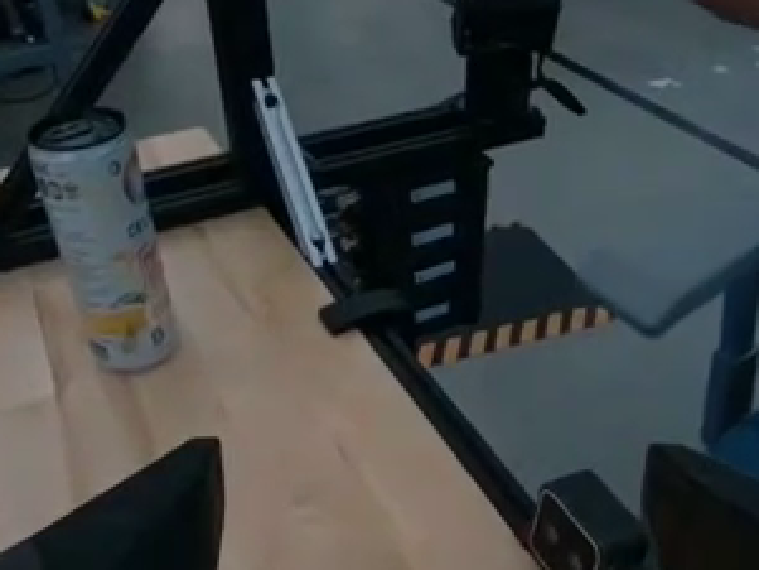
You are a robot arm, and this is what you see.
Would a ruler show the can as wider than 5 inches?
A) No B) Yes
A
depth from camera for the can
A) 37 inches B) 17 inches
B
How long is the can at its longest point?
A) 4 inches B) 3 inches C) 10 inches D) 6 inches
D
